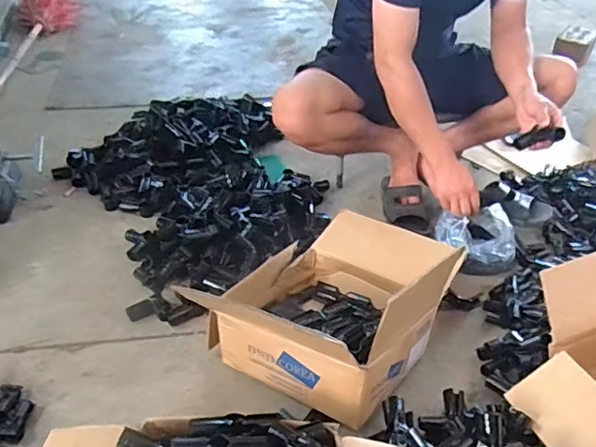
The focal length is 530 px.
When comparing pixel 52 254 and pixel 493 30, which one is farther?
pixel 493 30

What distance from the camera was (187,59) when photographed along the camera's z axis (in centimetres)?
265.3

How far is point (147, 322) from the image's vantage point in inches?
44.33

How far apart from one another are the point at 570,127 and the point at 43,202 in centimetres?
176.0

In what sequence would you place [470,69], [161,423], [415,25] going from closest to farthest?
[161,423] → [415,25] → [470,69]

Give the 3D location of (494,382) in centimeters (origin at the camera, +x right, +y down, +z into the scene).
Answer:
(38.8, 31.5, 99.8)

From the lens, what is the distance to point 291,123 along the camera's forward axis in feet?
4.090

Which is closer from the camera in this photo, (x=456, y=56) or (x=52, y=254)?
(x=52, y=254)

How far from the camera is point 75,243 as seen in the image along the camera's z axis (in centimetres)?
136.9

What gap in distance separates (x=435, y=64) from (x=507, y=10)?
8.63 inches

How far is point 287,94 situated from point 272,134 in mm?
588

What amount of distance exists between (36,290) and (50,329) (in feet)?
0.506

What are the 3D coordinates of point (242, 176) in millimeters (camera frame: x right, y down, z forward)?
(-150, -120, 1534)

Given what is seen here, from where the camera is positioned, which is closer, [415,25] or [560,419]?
[560,419]

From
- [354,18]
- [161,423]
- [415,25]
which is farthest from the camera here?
[354,18]

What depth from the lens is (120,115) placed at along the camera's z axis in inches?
86.26

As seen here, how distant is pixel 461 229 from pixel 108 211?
925 mm

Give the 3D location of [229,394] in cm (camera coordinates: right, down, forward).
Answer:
(-13.3, 33.6, 100.5)

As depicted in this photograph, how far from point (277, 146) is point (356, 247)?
2.291 ft

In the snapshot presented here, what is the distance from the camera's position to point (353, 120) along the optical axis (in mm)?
1342

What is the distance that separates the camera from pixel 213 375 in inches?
40.35

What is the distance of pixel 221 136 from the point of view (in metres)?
1.723

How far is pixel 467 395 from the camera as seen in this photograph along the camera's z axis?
1.003 meters
